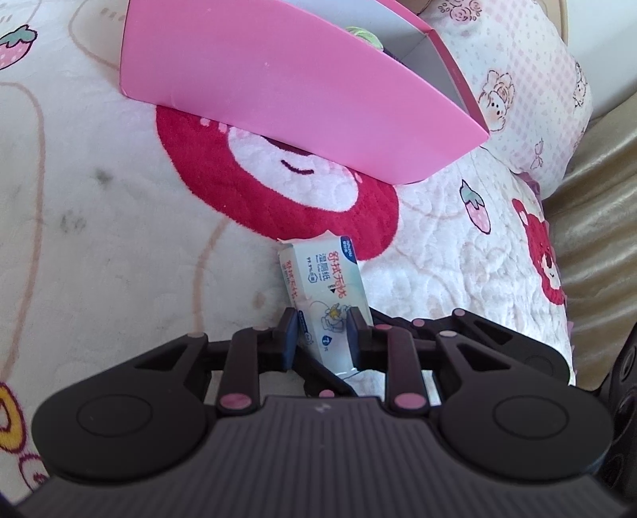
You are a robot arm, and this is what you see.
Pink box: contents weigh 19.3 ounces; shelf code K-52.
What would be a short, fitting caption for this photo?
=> Gripper reaching a small packet on a bed
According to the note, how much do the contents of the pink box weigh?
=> The contents of the pink box weigh 19.3 ounces.
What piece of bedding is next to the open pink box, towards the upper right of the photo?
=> Pillow
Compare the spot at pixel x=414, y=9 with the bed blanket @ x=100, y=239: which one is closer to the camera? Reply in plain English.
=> Between the spot at pixel x=414, y=9 and the bed blanket @ x=100, y=239, the one closer to the camera is the bed blanket @ x=100, y=239.
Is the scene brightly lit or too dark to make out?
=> Brightly lit
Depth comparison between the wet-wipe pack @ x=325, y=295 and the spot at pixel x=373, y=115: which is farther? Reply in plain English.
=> As for the wet-wipe pack @ x=325, y=295 and the spot at pixel x=373, y=115, the farther away is the spot at pixel x=373, y=115.
